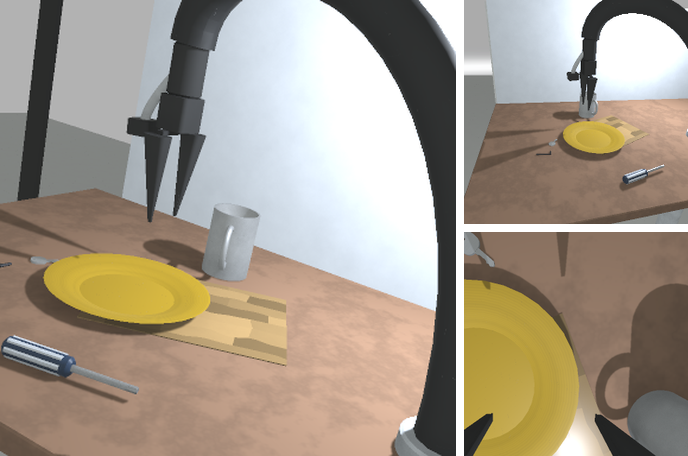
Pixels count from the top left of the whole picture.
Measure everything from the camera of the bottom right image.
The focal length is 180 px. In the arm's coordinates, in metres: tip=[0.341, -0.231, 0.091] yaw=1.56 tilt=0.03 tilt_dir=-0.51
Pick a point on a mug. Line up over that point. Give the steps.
Mug: at (684, 437)
Spot straight below the gripper: (546, 376)
Error right in the image ≈ 0.107 m
Error up in the image ≈ -0.028 m
Image right, in the arm's axes = (cos(yaw), sin(yaw)) = (cos(1.56), sin(1.56)) = (0.011, 1.000)
Image up, in the arm's axes = (-sin(yaw), cos(yaw)) = (-1.000, 0.011)
Move = error right × image right + error up × image up = 0.107 × (0.011, 1.000) + (-0.028) × (-1.000, 0.011) = (0.029, 0.107) m
Goal = tip + move = (0.341, -0.231) + (0.029, 0.107) = (0.370, -0.124) m
Distance to move = √(0.029² + 0.107²) = 0.111 m
Lined up before the move (within 0.02 m)? 0.111 ≥ 0.02, so no
